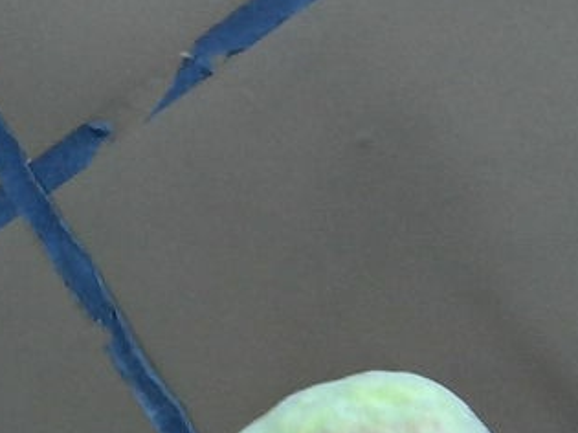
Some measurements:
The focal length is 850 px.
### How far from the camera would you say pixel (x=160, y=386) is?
21.8 cm.

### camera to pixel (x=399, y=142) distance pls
21.5 cm.

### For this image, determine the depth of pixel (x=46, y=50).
22.5 cm.

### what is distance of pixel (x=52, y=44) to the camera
22.5 cm.

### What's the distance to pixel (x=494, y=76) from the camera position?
21.3 cm.

